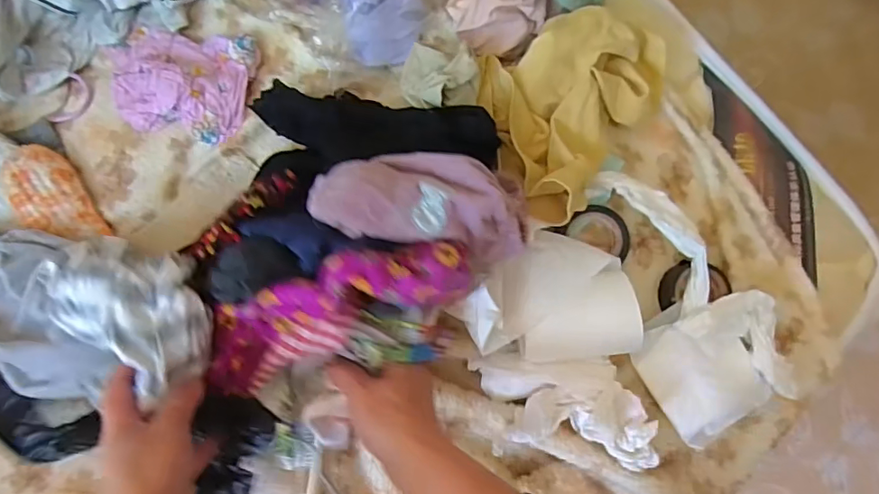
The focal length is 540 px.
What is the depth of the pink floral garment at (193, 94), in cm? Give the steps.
Endpoints: (109, 57), (259, 58)
True size ≈ 14.6 cm
Size in the image = √((259 − 109)² + (58 − 57)²) = 150 px
Depth = focal length × true size / size in the image = 540 × 14.6 / 150 = 52.6 cm
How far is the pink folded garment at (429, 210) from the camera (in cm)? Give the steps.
Endpoints: (309, 188), (525, 241)
True size ≈ 17.4 cm
Size in the image = √((525 − 309)² + (241 − 188)²) = 222 px
Depth = focal length × true size / size in the image = 540 × 17.4 / 222 = 42.3 cm
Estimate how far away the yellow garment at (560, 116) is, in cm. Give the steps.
Endpoints: (564, 13), (564, 224)
True size ≈ 19.3 cm
Size in the image = 224 − 13 = 211 px
Depth = focal length × true size / size in the image = 540 × 19.3 / 211 = 49.4 cm
